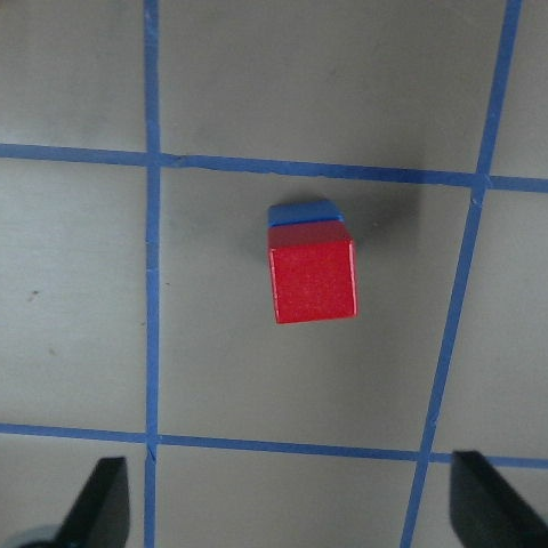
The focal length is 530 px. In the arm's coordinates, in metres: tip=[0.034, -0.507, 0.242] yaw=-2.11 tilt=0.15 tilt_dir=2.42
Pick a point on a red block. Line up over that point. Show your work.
Red block: at (311, 254)
Spot straight below the gripper: (274, 304)
Gap right in the picture ~ 0.021 m
Gap up in the picture ~ 0.030 m
Picture right, in the arm's axes = (cos(yaw), sin(yaw)) = (cos(-2.11), sin(-2.11)) = (-0.513, -0.858)
Picture up, in the arm's axes = (-sin(yaw), cos(yaw)) = (0.858, -0.513)
Move = gap right * picture right + gap up * picture up = 0.021 * (-0.513, -0.858) + 0.030 * (0.858, -0.513) = (0.015, -0.033) m
New position = tip + move = (0.034, -0.507) + (0.015, -0.033) = (0.049, -0.540) m
Distance to move = sqrt(0.015**2 + (-0.033)**2) = 0.036 m
Lined up before the move (within 0.02 m)? 0.036 >= 0.02, so no
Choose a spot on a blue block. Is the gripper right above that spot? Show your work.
Blue block: at (311, 211)
Spot straight below the gripper: (274, 304)
Gap right in the picture ~ 0.027 m
Gap up in the picture ~ 0.044 m
Picture right, in the arm's axes = (cos(yaw), sin(yaw)) = (cos(-2.11), sin(-2.11)) = (-0.513, -0.858)
Picture up, in the arm's axes = (-sin(yaw), cos(yaw)) = (0.858, -0.513)
Move = gap right * picture right + gap up * picture up = 0.027 * (-0.513, -0.858) + 0.044 * (0.858, -0.513) = (0.024, -0.046) m
New position = tip + move = (0.034, -0.507) + (0.024, -0.046) = (0.058, -0.553) m
Distance to move = sqrt(0.024**2 + (-0.046)**2) = 0.052 m
Lined up (within 0.02 m)? 0.052 >= 0.02, so no
